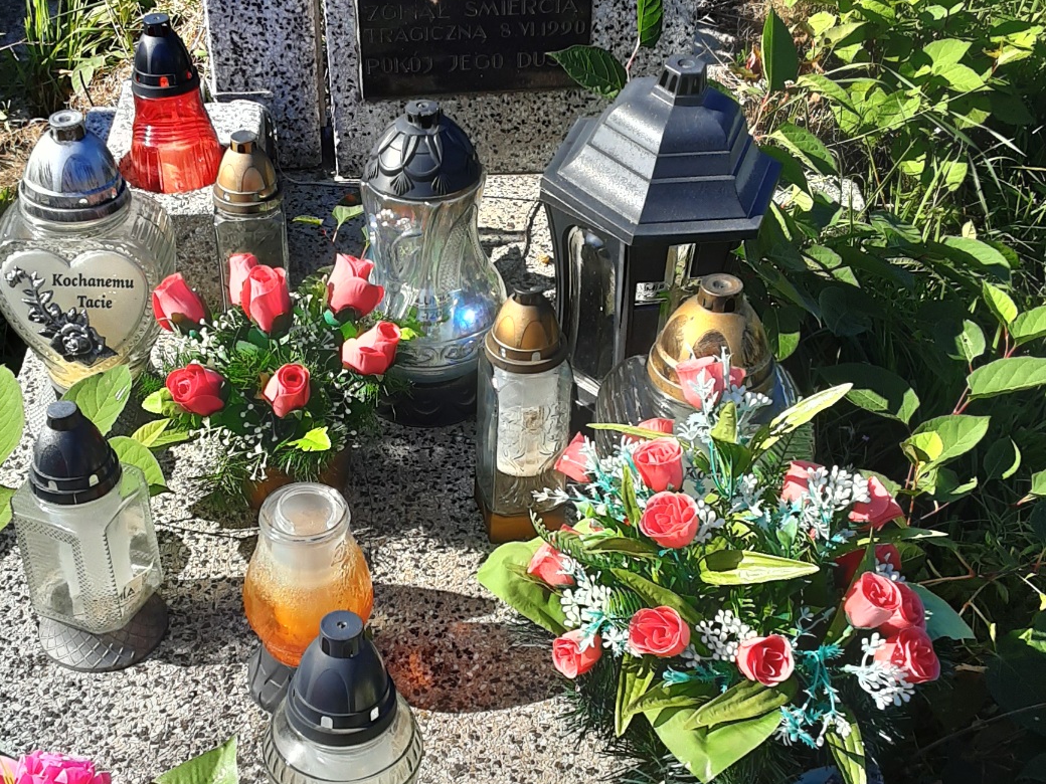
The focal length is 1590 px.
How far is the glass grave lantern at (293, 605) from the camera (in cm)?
136.6
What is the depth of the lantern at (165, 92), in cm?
189.1
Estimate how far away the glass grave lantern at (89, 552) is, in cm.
140.9
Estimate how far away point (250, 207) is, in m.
1.733
